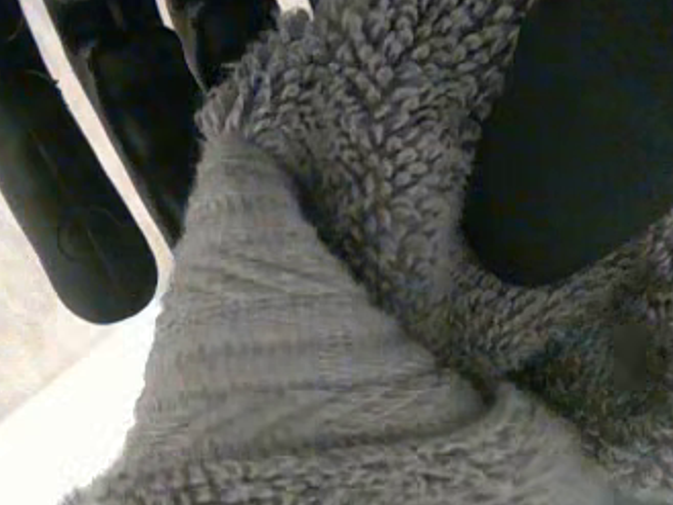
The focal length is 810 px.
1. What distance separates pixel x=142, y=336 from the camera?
About 21.6 in
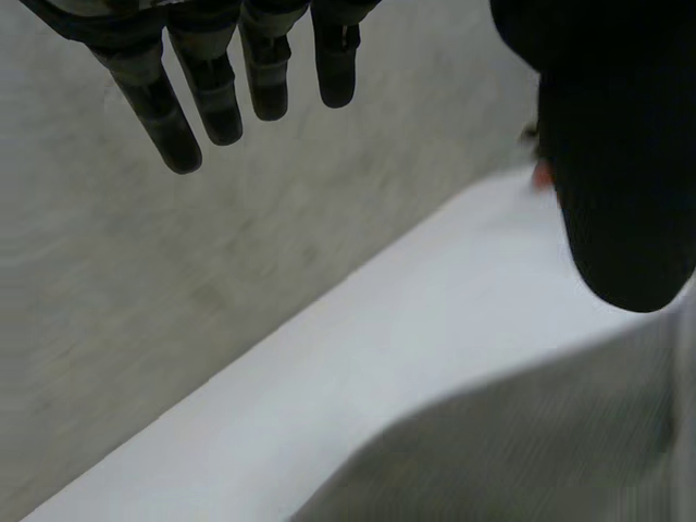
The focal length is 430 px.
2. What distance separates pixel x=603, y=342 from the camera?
About 11.6 in
